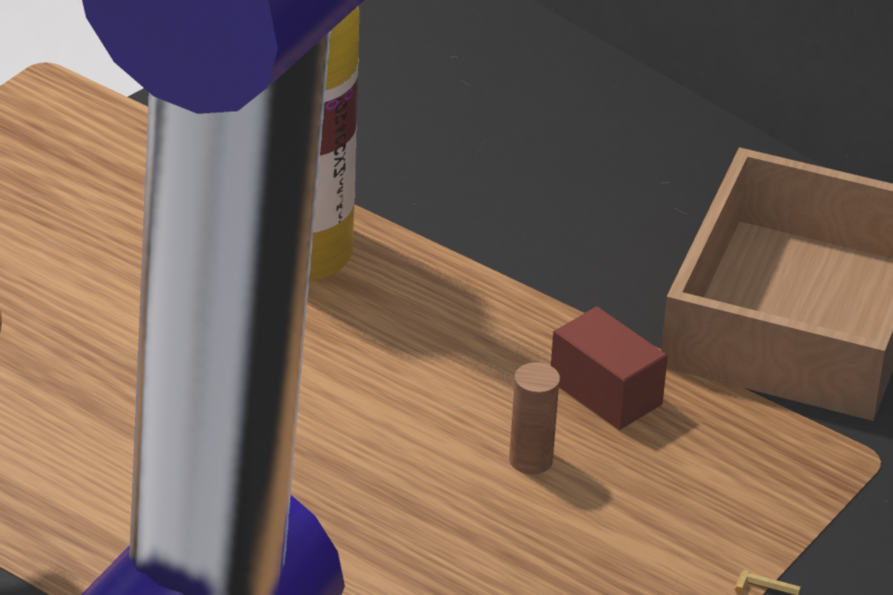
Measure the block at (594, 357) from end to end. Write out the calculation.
True size ≈ 8.0 cm
Endpoints: (556, 330), (660, 404)
Size in the image = √((660 − 556)² + (404 − 330)²) = 128 px
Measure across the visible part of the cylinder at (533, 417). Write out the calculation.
True size ≈ 2.6 cm
Endpoints: (511, 416), (555, 419)
Size in the image = √((555 − 511)² + (419 − 416)²) = 44 px
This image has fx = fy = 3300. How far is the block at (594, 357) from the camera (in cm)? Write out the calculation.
Distance from the camera = focal length × true size ÷ size in the image = 3300 × 8.0 ÷ 128 = 206.2 cm
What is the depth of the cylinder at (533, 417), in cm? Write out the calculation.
Distance from the camera = focal length × true size ÷ size in the image = 3300 × 2.6 ÷ 44 = 195.0 cm
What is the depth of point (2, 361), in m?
2.07
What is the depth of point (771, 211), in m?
2.19
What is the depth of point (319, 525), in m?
1.75
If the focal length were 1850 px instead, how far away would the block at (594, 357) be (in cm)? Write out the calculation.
Distance from the camera = focal length × true size ÷ size in the image = 1850 × 8.0 ÷ 128 = 115.6 cm
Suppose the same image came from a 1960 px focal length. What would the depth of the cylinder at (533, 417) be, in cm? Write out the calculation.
Distance from the camera = focal length × true size ÷ size in the image = 1960 × 2.6 ÷ 44 = 115.8 cm
